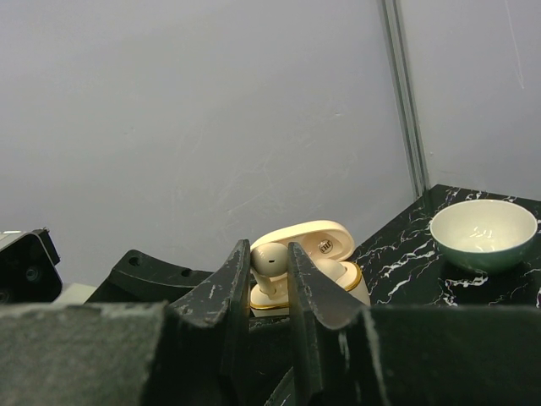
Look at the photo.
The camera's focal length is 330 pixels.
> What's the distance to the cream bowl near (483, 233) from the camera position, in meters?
0.596 m
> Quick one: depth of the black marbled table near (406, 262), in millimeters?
643 mm
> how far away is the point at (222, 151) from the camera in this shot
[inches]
22.7 in
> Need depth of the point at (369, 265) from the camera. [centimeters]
67.1 cm
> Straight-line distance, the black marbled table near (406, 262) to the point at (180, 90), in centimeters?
51.5 cm
